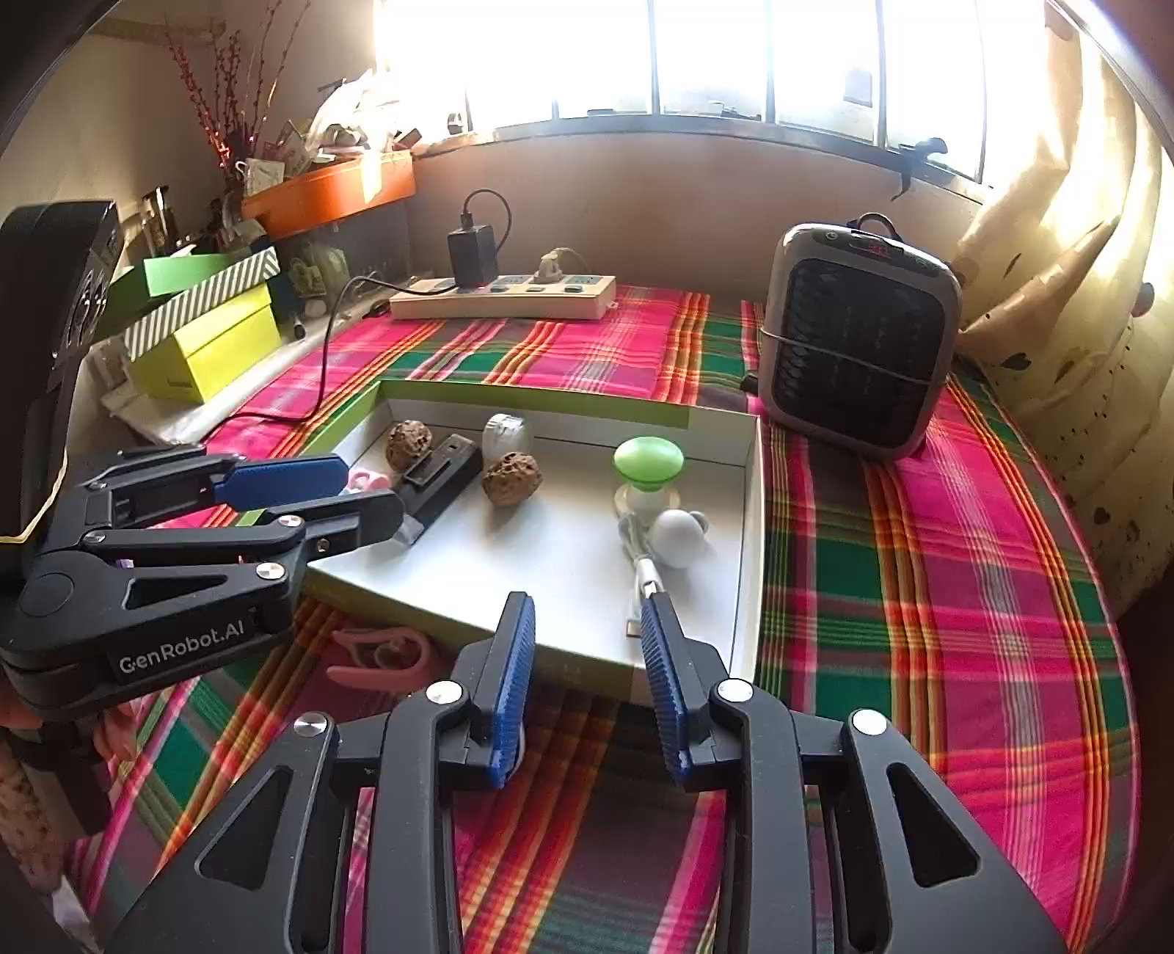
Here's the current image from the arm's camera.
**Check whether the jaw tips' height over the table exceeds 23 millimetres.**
yes

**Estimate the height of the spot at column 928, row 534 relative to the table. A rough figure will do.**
0 millimetres

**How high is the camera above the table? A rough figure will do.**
163 millimetres

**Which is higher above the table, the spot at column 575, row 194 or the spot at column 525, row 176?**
the spot at column 525, row 176

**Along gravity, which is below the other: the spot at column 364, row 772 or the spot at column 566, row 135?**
the spot at column 364, row 772

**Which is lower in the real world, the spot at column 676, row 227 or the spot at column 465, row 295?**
the spot at column 465, row 295

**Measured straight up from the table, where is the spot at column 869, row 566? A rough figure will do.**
0 millimetres

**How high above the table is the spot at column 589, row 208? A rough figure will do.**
85 millimetres

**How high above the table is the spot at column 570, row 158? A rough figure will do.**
158 millimetres

